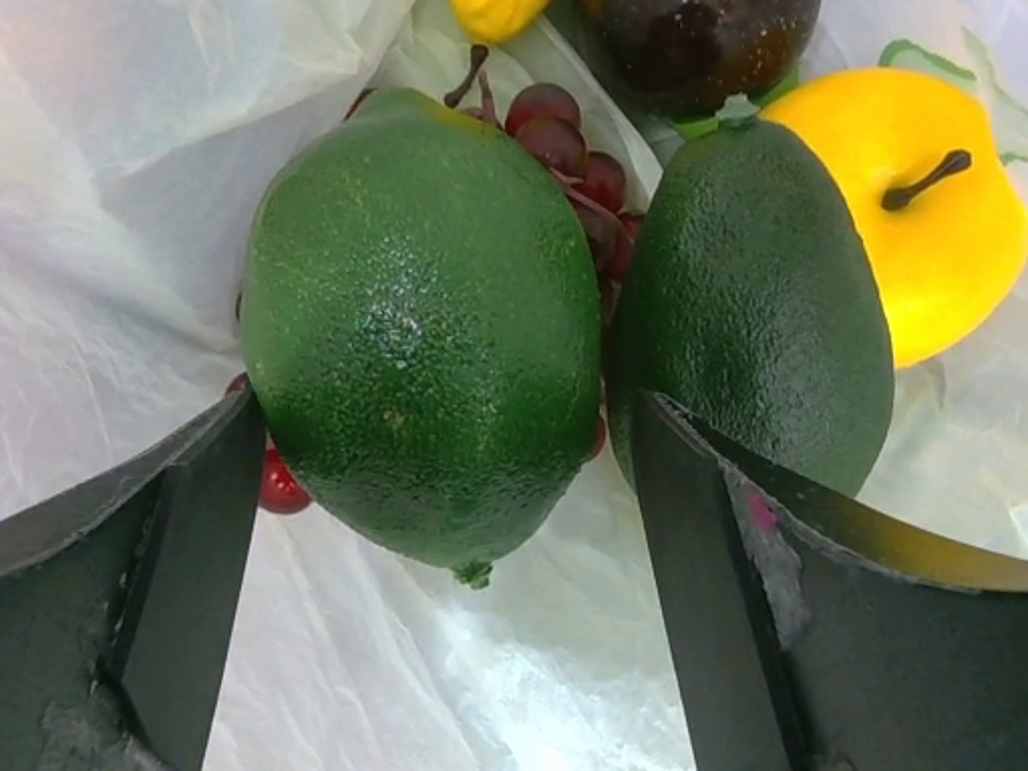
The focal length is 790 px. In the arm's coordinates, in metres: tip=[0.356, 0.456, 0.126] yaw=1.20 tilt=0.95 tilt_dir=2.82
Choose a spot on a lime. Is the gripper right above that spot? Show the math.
Lime: pixel (423, 278)
Going straight down, the gripper lands at: (446, 409)
Offset right in the picture ≈ -0.002 m
Offset up in the picture ≈ 0.022 m
Picture right, in the arm's axes = (cos(yaw), sin(yaw)) = (cos(1.20), sin(1.20)) = (0.362, 0.932)
Picture up, in the arm's axes = (-sin(yaw), cos(yaw)) = (-0.932, 0.362)
Move = offset right × picture right + offset up × picture up = -0.002 × (0.362, 0.932) + 0.022 × (-0.932, 0.362) = (-0.021, 0.006) m
Goal = tip + move = (0.356, 0.456) + (-0.021, 0.006) = (0.335, 0.462) m
Distance to move = √((-0.021)² + 0.006²) = 0.022 m
Lined up (within 0.02 m)? 0.022 ≥ 0.02, so no
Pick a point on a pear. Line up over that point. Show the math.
Pear: pixel (948, 248)
Going straight down, the gripper lands at: (446, 409)
Offset right in the picture ≈ 0.110 m
Offset up in the picture ≈ 0.033 m
Picture right, in the arm's axes = (cos(yaw), sin(yaw)) = (cos(1.20), sin(1.20)) = (0.362, 0.932)
Picture up, in the arm's axes = (-sin(yaw), cos(yaw)) = (-0.932, 0.362)
Move = offset right × picture right + offset up × picture up = 0.110 × (0.362, 0.932) + 0.033 × (-0.932, 0.362) = (0.009, 0.114) m
Goal = tip + move = (0.356, 0.456) + (0.009, 0.114) = (0.365, 0.570) m
Distance to move = √(0.009² + 0.114²) = 0.114 m
Lined up already (within 0.02 m)? 0.114 ≥ 0.02, so no
